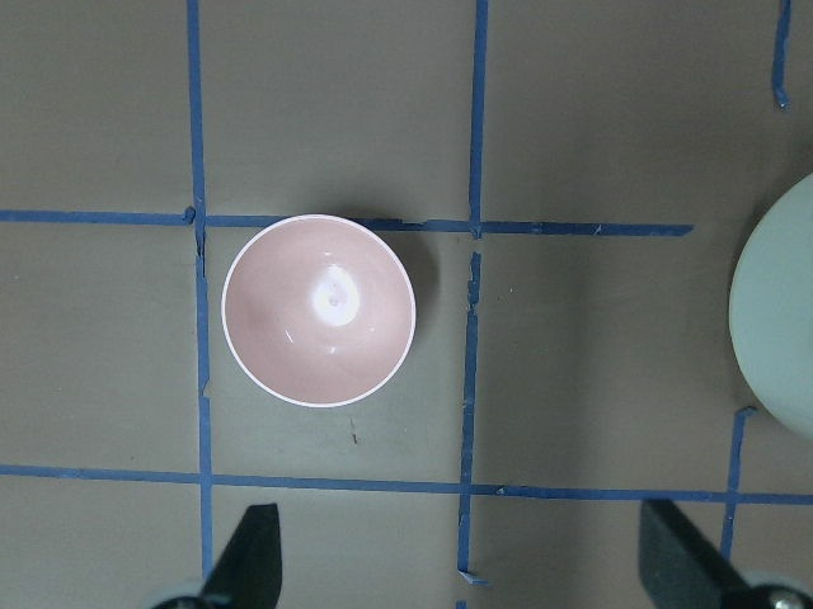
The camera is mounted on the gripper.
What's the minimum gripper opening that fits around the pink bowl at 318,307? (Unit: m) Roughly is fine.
0.15 m.
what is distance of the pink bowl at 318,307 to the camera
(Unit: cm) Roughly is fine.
51 cm.
